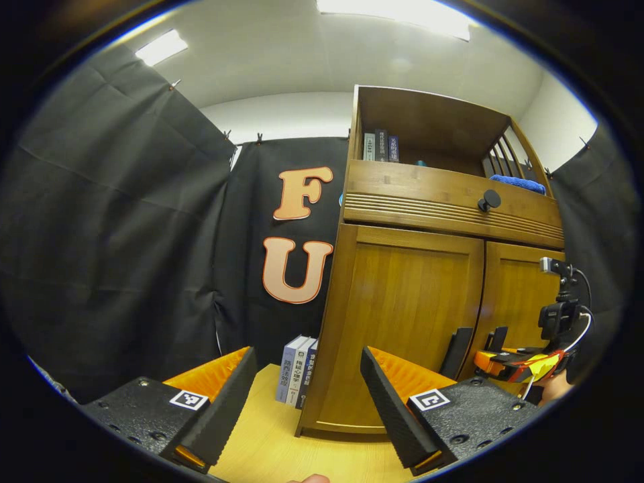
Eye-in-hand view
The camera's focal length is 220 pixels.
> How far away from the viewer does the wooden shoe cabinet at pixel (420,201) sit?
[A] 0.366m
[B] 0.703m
A
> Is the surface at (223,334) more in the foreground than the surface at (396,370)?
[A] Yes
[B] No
B
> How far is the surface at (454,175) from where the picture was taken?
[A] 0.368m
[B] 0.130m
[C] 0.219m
A
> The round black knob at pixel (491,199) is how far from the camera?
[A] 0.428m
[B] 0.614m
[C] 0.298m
C
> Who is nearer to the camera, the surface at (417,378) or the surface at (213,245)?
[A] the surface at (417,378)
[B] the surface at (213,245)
A
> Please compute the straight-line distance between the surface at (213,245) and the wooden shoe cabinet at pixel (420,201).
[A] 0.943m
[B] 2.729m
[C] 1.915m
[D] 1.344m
A
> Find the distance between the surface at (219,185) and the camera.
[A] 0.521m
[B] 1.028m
B
